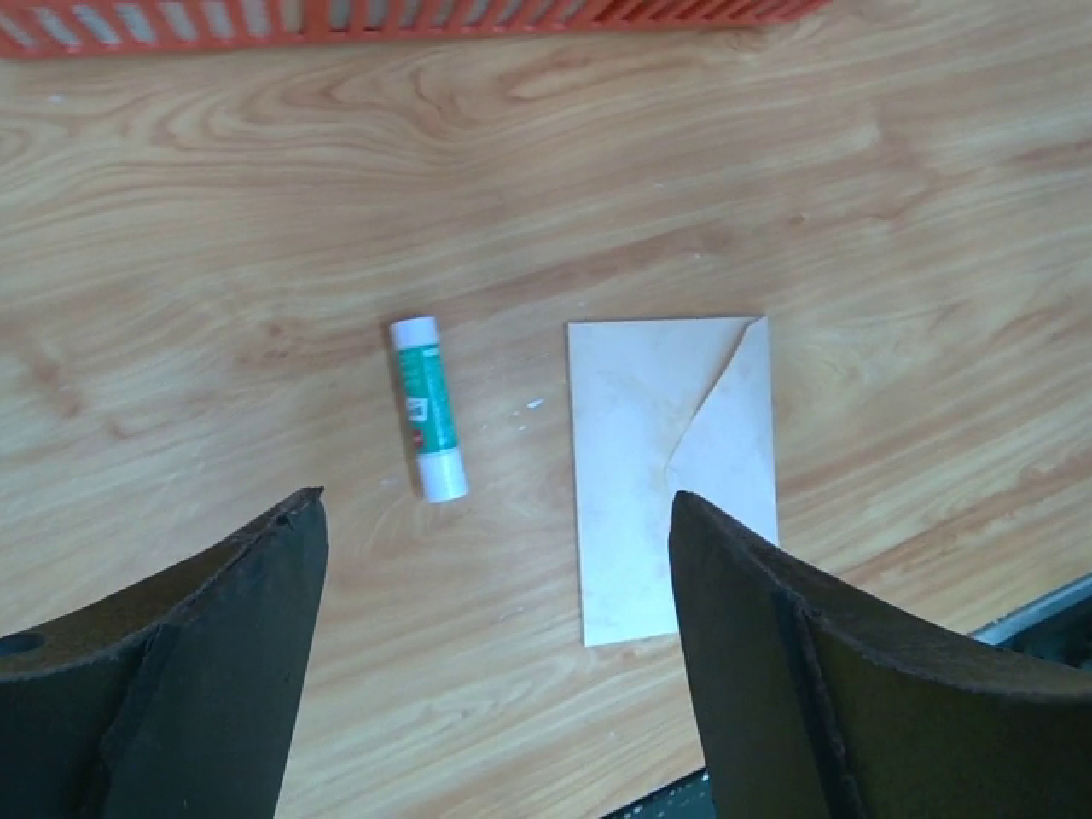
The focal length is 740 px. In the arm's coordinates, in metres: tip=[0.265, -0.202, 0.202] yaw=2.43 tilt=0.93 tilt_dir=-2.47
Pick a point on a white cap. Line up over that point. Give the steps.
White cap: pixel (444, 473)
Spot straight below the gripper: (393, 458)
Gap right in the picture ≈ 0.021 m
Gap up in the picture ≈ -0.006 m
Picture right, in the arm's axes = (cos(yaw), sin(yaw)) = (cos(2.43), sin(2.43)) = (-0.757, 0.653)
Picture up, in the arm's axes = (-sin(yaw), cos(yaw)) = (-0.653, -0.757)
Move = gap right × picture right + gap up × picture up = 0.021 × (-0.757, 0.653) + (-0.006) × (-0.653, -0.757) = (-0.012, 0.018) m
Goal = tip + move = (0.265, -0.202) + (-0.012, 0.018) = (0.253, -0.184) m
Distance to move = √((-0.012)² + 0.018²) = 0.022 m
Lined up to begin with (within 0.02 m)? 0.022 ≥ 0.02, so no
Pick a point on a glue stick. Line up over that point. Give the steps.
Glue stick: pixel (413, 333)
Spot straight below the gripper: (393, 458)
Gap right in the picture ≈ 0.006 m
Gap up in the picture ≈ 0.056 m
Picture right, in the arm's axes = (cos(yaw), sin(yaw)) = (cos(2.43), sin(2.43)) = (-0.757, 0.653)
Picture up, in the arm's axes = (-sin(yaw), cos(yaw)) = (-0.653, -0.757)
Move = gap right × picture right + gap up × picture up = 0.006 × (-0.757, 0.653) + 0.056 × (-0.653, -0.757) = (-0.041, -0.038) m
Goal = tip + move = (0.265, -0.202) + (-0.041, -0.038) = (0.224, -0.240) m
Distance to move = √((-0.041)² + (-0.038)²) = 0.056 m
Lined up to begin with (within 0.02 m)? 0.056 ≥ 0.02, so no
